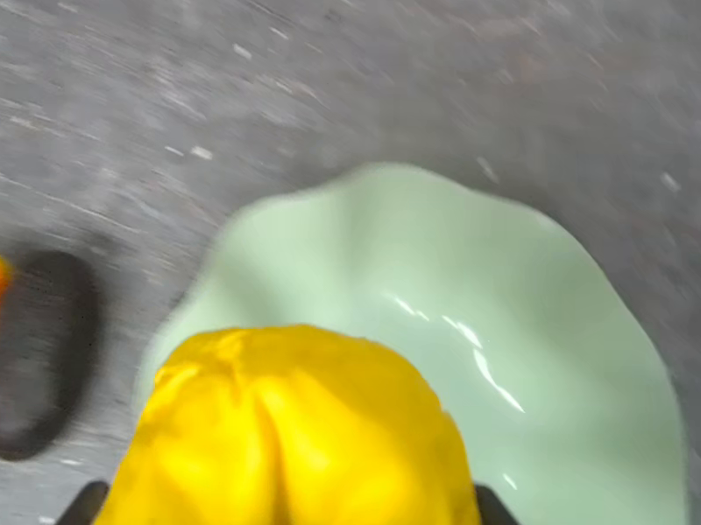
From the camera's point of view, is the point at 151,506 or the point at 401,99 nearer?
the point at 151,506

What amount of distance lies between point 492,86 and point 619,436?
19.6cm

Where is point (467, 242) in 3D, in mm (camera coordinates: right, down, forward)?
(56, -11, 295)

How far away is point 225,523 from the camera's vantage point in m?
0.077

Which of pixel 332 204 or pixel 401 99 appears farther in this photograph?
pixel 401 99

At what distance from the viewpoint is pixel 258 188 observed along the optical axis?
0.339 m

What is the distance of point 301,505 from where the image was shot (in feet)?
0.262

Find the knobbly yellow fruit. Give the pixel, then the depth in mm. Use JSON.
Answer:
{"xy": [282, 469], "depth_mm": 80}

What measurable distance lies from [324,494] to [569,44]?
36.9 centimetres

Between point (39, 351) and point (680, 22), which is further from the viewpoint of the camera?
point (680, 22)

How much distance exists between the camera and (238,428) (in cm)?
7.9

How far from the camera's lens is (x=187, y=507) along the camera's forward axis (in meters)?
0.077

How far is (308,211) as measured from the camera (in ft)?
0.914

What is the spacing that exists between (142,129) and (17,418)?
0.159 m

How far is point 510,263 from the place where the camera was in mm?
294

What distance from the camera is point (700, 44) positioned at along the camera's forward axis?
1.278 feet

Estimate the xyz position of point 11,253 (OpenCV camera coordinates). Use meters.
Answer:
(-0.189, -0.006, 0.317)
